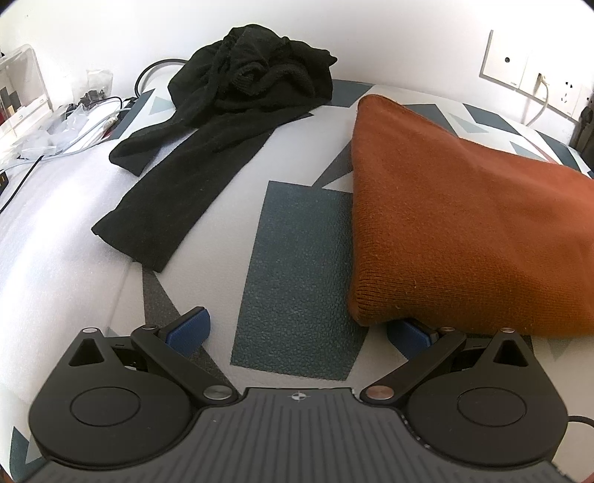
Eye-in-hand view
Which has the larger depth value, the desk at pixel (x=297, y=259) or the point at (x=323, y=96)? The point at (x=323, y=96).
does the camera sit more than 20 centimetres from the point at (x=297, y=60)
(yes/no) Yes.
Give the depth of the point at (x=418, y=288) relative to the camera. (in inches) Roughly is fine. 5 inches.
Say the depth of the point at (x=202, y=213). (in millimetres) 209 millimetres.
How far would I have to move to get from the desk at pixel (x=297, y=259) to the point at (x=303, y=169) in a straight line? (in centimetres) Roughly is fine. 10 centimetres.
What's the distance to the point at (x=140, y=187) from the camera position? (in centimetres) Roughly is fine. 22 centimetres.
